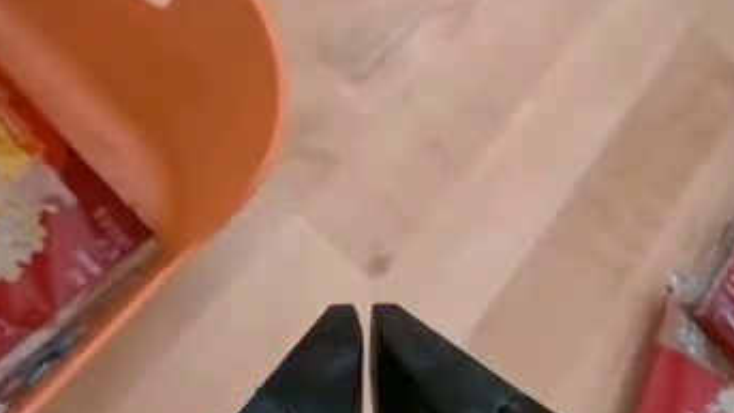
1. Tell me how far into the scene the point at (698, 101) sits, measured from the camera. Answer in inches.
Around 15.6 inches.
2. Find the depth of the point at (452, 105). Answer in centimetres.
The depth is 34.0 centimetres.
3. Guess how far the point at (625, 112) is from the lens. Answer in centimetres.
The point at (625, 112) sits about 37.6 centimetres away.
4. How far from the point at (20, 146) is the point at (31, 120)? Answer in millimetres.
Just about 13 millimetres.
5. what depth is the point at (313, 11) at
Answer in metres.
I'd say 0.327 metres.
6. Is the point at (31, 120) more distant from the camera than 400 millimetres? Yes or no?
no
